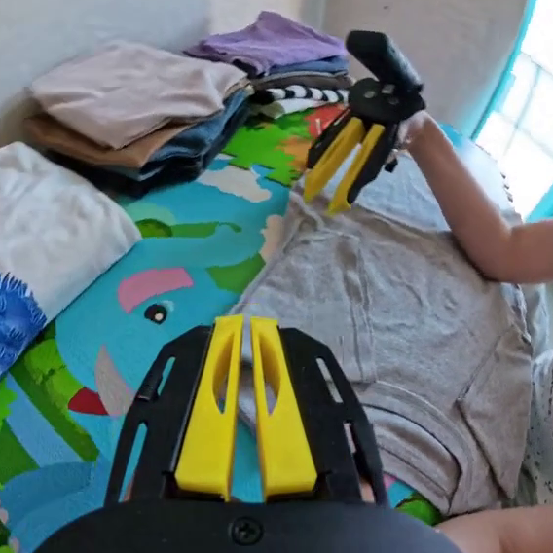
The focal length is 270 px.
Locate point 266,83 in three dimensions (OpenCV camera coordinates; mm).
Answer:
(-16, -468, 581)

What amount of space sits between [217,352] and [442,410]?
315mm

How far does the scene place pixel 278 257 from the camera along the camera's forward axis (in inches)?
14.39

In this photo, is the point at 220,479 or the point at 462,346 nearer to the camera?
the point at 220,479

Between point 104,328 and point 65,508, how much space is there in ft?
0.689

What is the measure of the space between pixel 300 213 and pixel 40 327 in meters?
0.388

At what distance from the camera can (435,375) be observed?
0.297 meters

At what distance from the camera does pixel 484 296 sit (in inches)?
14.85

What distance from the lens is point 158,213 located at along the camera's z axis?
0.399m

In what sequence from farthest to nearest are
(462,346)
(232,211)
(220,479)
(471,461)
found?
(232,211)
(462,346)
(471,461)
(220,479)

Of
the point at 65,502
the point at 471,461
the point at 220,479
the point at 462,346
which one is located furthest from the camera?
the point at 462,346

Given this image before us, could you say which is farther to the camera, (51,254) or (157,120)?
(157,120)

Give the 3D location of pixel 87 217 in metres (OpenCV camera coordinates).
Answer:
(-0.239, -0.083, 0.298)

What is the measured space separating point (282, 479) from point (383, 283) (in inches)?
13.63

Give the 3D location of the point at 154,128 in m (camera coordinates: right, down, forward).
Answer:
(-0.179, -0.231, 0.363)

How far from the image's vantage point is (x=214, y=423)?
0.069m

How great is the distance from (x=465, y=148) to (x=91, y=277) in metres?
1.052

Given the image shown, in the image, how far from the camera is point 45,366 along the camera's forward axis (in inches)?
9.40

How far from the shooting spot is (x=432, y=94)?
4.590 feet

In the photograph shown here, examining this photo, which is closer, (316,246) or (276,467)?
(276,467)

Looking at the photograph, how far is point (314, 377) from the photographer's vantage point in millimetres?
86

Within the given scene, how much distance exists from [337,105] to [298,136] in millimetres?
286

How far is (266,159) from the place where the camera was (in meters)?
0.517
